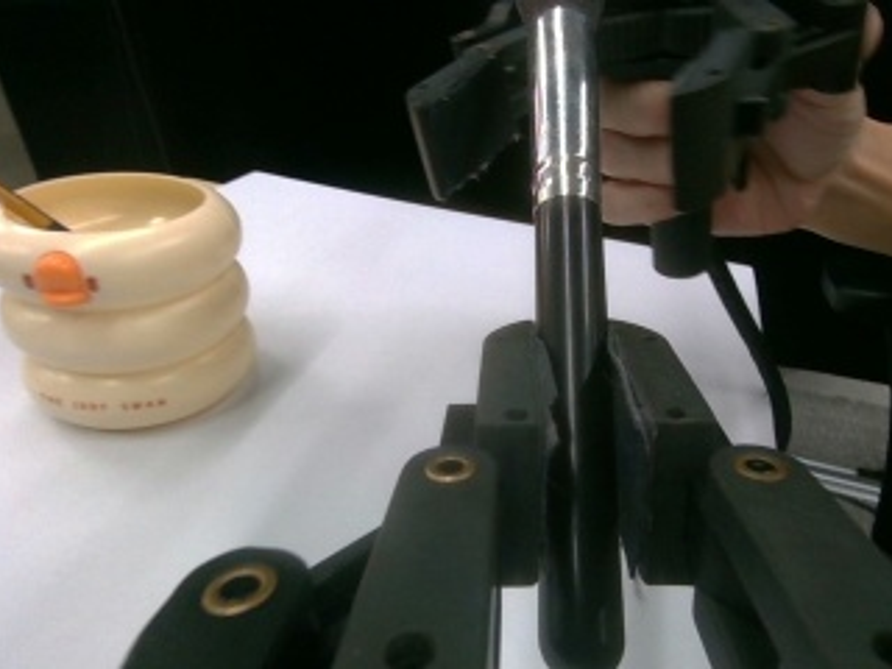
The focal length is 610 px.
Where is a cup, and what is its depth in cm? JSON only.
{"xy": [124, 288], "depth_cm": 24.4}
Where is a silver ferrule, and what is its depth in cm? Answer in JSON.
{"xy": [575, 85], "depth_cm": 10.0}
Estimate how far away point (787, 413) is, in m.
0.348
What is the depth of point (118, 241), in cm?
24.2
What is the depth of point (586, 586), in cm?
8.2
